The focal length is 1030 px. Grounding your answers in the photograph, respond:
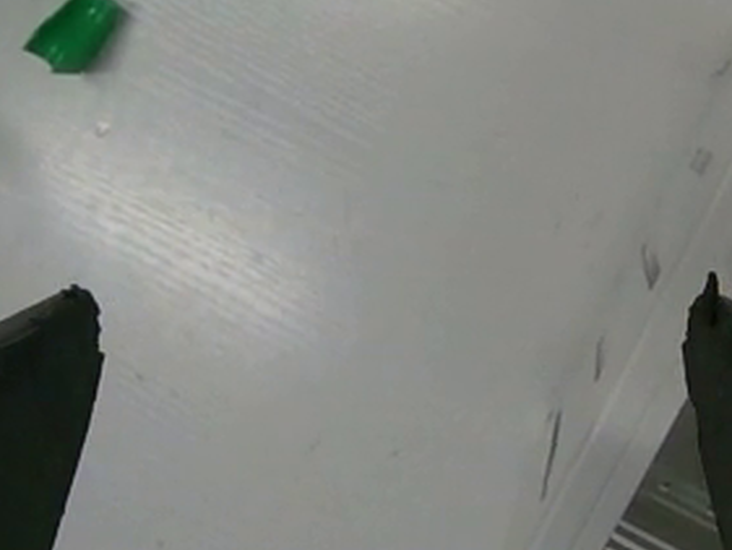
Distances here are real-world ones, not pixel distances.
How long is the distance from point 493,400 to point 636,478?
5.55 inches

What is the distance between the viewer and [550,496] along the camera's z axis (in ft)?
0.82

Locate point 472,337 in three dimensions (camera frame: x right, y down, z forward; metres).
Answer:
(0.040, 0.023, 0.380)

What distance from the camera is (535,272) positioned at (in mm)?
371

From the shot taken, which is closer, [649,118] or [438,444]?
[649,118]

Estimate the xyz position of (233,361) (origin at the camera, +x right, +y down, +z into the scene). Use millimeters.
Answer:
(-51, 33, 406)

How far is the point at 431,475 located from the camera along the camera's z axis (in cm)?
39.2

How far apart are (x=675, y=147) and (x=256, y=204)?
157mm

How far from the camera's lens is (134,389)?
0.42 m

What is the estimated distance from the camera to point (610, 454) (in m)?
0.24

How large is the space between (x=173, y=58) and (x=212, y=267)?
82 mm

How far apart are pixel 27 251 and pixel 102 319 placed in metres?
0.04

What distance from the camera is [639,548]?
0.32 meters

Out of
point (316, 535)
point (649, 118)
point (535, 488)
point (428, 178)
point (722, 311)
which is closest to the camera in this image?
point (722, 311)

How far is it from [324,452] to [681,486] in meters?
0.13

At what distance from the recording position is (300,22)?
37.8 cm

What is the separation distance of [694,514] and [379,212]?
152mm

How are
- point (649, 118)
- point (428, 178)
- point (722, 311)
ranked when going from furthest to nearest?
1. point (428, 178)
2. point (649, 118)
3. point (722, 311)

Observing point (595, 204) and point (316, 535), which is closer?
point (595, 204)

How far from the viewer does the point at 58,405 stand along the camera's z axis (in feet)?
0.45

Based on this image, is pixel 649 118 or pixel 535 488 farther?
pixel 649 118

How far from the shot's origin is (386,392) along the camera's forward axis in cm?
39.2

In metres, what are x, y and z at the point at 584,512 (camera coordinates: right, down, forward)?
(0.052, 0.056, 0.246)
